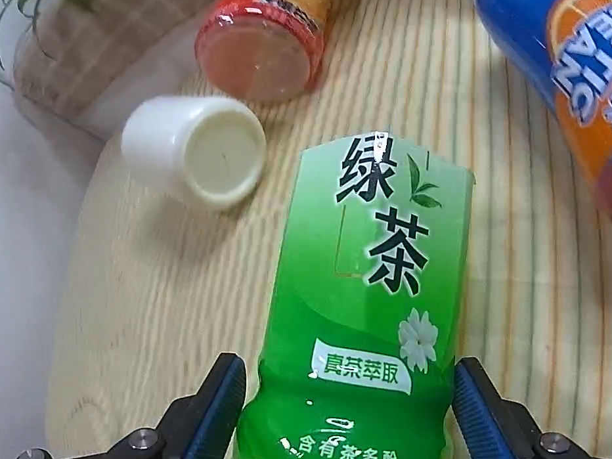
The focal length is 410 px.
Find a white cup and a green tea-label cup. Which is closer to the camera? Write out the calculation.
White cup: pixel (196, 150), depth ≈ 21.3 cm
Green tea-label cup: pixel (360, 323), depth ≈ 9.8 cm
Compare the depths: 9.8 < 21.3
Closer: green tea-label cup
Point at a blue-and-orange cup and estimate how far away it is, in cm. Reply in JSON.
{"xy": [610, 74], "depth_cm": 9.2}
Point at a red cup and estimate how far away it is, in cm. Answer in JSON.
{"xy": [269, 28], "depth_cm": 21.2}
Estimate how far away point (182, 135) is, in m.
0.21
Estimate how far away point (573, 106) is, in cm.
10.9
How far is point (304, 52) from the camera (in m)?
0.23
